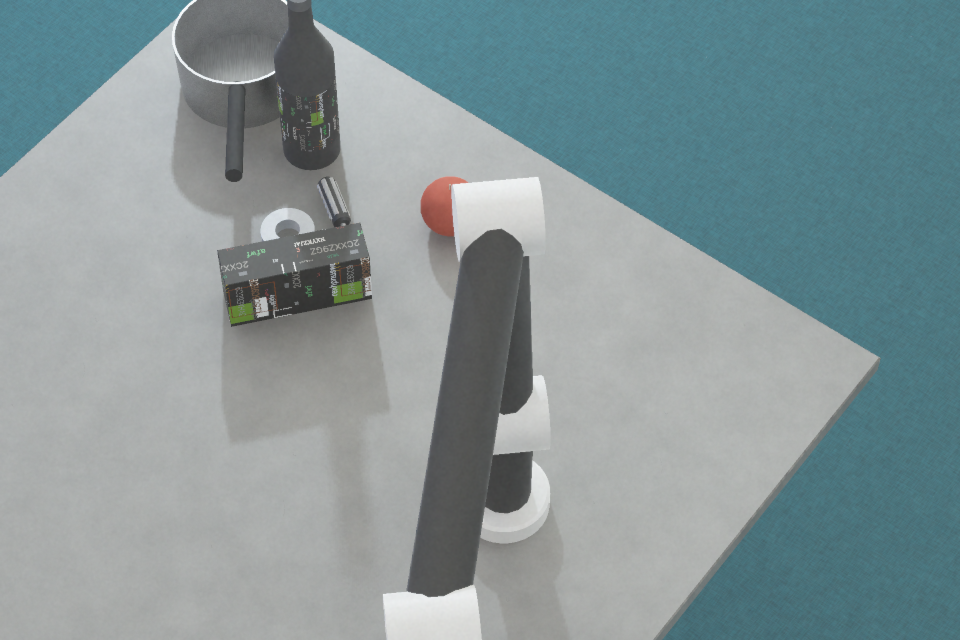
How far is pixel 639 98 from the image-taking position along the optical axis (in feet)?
13.090

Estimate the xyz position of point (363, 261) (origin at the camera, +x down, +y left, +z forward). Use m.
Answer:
(-0.072, 0.144, 2.916)

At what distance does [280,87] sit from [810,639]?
113.9 cm

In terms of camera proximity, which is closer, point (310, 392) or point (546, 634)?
point (546, 634)

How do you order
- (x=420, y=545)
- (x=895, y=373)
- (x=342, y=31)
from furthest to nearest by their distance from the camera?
(x=342, y=31)
(x=895, y=373)
(x=420, y=545)

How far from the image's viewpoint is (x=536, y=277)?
3.007 m

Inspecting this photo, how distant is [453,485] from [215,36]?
1.075 m

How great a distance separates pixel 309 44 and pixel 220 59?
0.311m

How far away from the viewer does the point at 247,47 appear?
3214mm

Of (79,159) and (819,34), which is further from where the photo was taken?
(819,34)

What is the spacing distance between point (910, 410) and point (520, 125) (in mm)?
817

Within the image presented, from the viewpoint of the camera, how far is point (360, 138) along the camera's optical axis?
3.132 meters

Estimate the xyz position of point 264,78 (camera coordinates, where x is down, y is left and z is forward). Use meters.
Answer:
(-0.313, 0.279, 3.067)

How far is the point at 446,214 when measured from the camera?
2.989 m

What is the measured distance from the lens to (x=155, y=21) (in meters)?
4.081

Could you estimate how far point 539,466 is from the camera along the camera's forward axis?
2.814m

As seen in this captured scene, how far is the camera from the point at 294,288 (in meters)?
2.927
